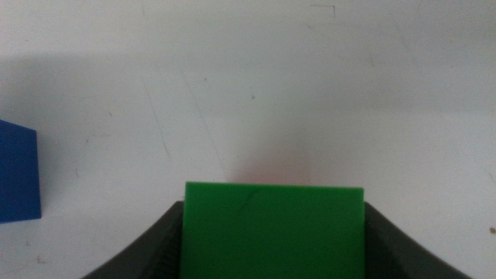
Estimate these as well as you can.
How far laterally do the gripper fingers have to travel to be aligned with the blue cube? In centimetres, please.
Left by 12.0 cm.

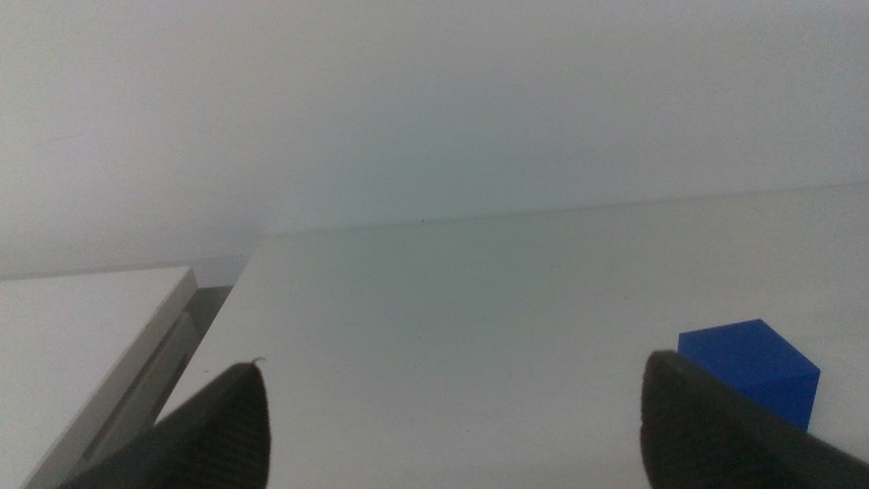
How far laterally do the gripper fingers have to travel to be aligned with the blue cube? In centimetres, please.
Right by 16.2 cm.

